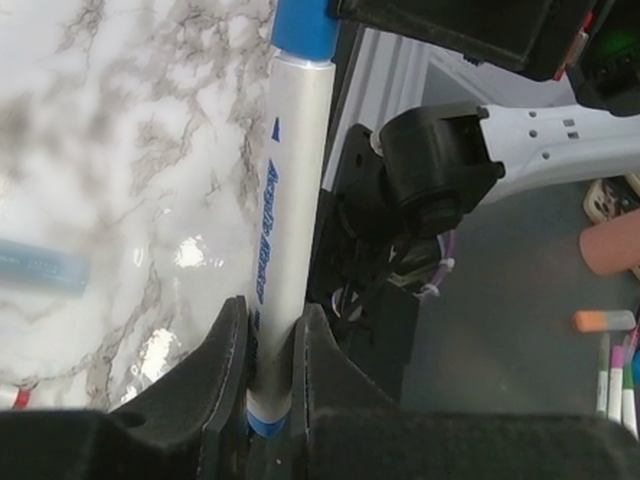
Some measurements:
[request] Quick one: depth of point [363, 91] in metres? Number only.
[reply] 0.595
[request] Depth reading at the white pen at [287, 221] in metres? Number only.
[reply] 0.112
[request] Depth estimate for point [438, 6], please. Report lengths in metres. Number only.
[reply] 0.126
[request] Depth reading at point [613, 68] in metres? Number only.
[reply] 0.254
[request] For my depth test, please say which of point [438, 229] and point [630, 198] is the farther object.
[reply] point [630, 198]
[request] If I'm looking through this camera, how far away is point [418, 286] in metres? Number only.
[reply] 0.537
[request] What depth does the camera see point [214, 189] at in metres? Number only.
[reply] 0.449
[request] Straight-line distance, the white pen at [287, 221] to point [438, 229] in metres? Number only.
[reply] 0.322
